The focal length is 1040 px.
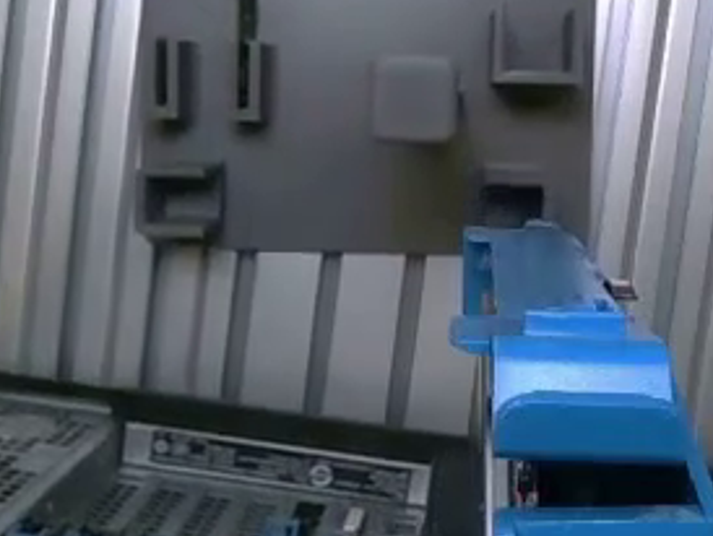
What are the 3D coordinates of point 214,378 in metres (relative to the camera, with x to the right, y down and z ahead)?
(-0.065, 0.051, 0.499)

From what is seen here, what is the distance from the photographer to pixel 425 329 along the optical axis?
19.18 inches

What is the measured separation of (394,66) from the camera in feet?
1.103

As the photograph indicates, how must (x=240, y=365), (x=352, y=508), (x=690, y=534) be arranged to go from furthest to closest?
1. (x=240, y=365)
2. (x=352, y=508)
3. (x=690, y=534)

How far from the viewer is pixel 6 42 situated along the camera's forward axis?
0.490 metres

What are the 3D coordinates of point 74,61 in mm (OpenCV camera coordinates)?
(-130, -97, 488)

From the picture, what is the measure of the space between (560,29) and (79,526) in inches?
11.27

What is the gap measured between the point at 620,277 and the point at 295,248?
0.500 feet

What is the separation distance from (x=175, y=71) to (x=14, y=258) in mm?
120

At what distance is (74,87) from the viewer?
49.0 centimetres

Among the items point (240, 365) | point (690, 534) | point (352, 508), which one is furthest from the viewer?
point (240, 365)

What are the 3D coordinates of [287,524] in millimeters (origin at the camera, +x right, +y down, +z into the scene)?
(-25, 98, 410)

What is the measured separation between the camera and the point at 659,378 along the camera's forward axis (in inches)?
4.82

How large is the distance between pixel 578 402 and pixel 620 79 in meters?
0.375

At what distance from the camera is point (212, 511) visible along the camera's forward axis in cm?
42.7

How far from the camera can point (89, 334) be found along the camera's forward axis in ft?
1.649

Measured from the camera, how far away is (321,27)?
0.471 meters

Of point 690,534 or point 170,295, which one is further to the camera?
point 170,295

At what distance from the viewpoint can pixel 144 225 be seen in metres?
0.452

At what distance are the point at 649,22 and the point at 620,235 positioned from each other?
0.101 metres

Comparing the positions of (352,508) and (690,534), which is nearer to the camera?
(690,534)

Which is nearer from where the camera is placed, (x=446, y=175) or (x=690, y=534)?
(x=690, y=534)

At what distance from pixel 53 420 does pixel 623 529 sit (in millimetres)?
412
